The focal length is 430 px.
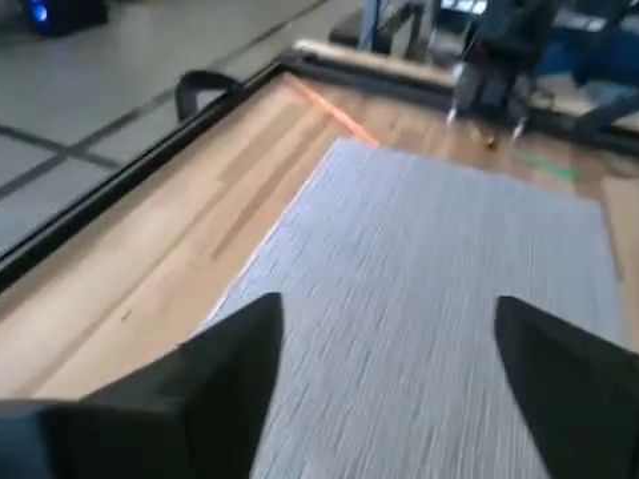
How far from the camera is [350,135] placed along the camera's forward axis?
638mm

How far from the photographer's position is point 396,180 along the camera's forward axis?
0.556 meters

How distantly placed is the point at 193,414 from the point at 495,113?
0.724m

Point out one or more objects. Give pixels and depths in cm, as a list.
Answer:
- orange utensil (344, 120): 66.8 cm

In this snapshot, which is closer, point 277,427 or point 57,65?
point 277,427

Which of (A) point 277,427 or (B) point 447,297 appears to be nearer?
(A) point 277,427

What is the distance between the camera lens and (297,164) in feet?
1.876

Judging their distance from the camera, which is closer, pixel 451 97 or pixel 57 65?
pixel 451 97

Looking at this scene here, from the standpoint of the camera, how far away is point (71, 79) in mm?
2280

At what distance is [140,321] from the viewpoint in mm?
382

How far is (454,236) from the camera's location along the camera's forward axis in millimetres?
481

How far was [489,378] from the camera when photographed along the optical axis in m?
0.351

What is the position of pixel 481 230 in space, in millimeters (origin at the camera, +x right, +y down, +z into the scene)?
(191, -10, 492)

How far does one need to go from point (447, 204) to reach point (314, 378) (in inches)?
11.36

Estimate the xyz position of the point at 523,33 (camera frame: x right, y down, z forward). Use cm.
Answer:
(23.3, -23.4, 47.0)

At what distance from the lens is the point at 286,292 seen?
1.348ft

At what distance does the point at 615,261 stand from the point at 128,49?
9.228 feet

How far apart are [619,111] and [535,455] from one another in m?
0.568
